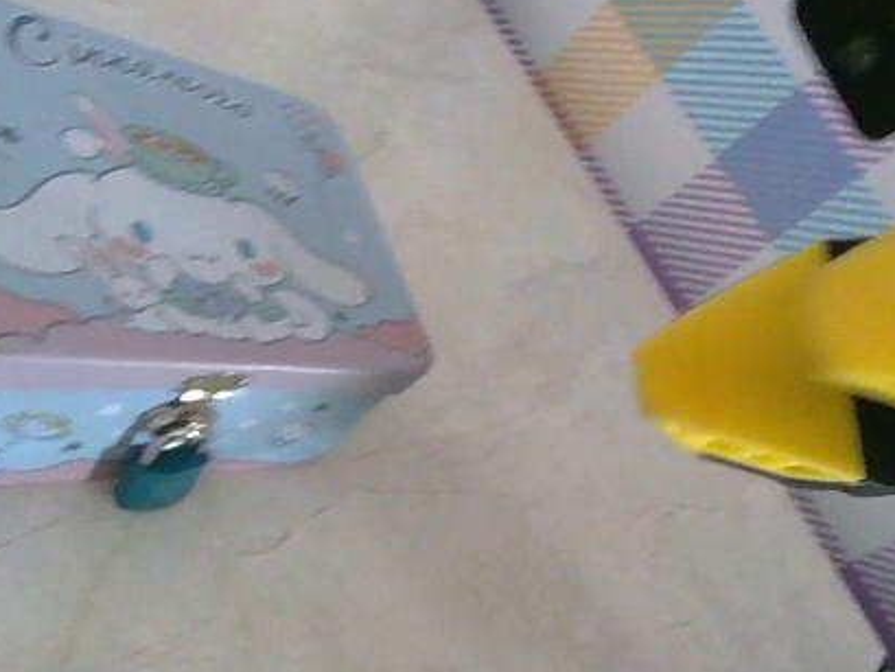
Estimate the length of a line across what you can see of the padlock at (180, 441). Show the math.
Physical size ~ 2.6 cm
Opposite edges: (138, 421), (209, 455)
Apparent size = sqrt((209 - 138)**2 + (455 - 421)**2) = 79 px
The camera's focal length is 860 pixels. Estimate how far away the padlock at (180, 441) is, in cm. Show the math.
Distance from the camera = focal length * physical size / apparent size = 860 * 2.6 / 79 = 28.3 cm
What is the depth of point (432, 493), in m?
0.39
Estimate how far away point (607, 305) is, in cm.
61.8
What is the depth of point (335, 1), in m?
0.56
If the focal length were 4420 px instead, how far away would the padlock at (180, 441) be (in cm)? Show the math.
Distance from the camera = focal length * physical size / apparent size = 4420 * 2.6 / 79 = 145.5 cm
